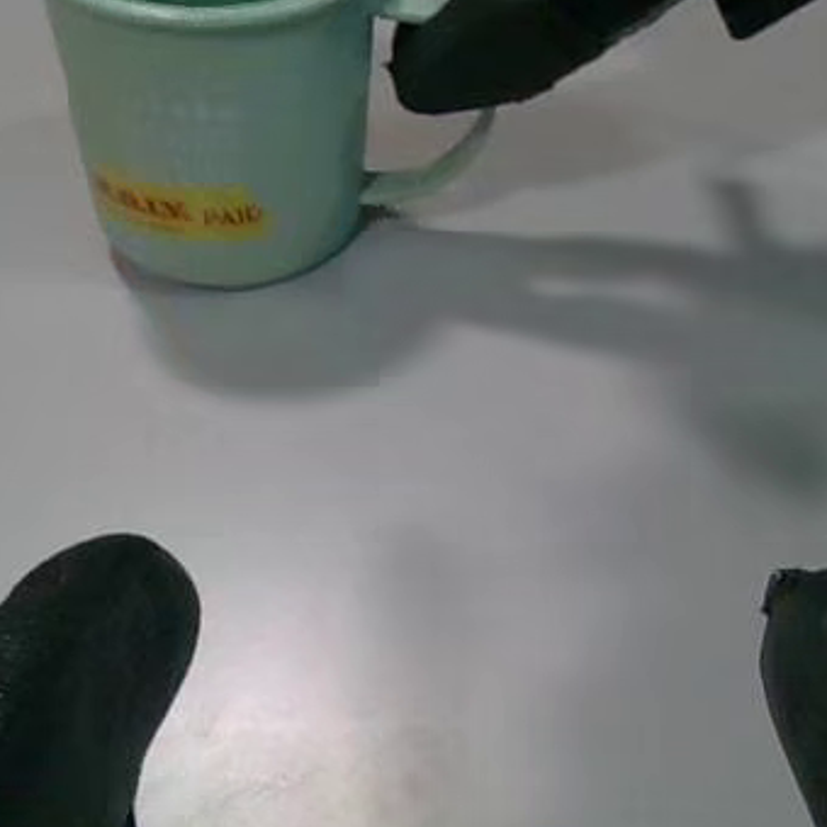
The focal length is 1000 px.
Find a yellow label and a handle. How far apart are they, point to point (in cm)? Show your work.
Yellow label: pixel (203, 212), depth ≈ 25.0 cm
Handle: pixel (409, 6), depth ≈ 23.2 cm
Difference across the image ≈ 6.7 cm
Depth difference = 25.0 - 23.2 = 1.8 cm
Distance = sqrt(difference across the image^2 + depth difference^2) = sqrt(6.7^2 + 1.8^2) = 6.9 cm
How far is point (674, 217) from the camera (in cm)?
28.9
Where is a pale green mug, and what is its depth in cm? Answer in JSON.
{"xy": [215, 40], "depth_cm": 20.8}
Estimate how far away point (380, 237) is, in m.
0.28
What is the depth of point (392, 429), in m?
0.25
